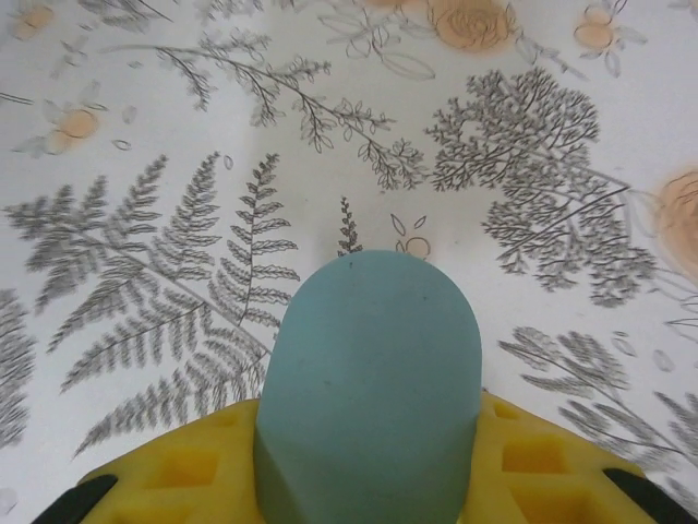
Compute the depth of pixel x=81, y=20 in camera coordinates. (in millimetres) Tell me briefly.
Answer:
165 mm or so.
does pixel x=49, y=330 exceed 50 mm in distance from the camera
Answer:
Yes.
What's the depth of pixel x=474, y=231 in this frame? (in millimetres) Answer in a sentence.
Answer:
It's 128 mm away.
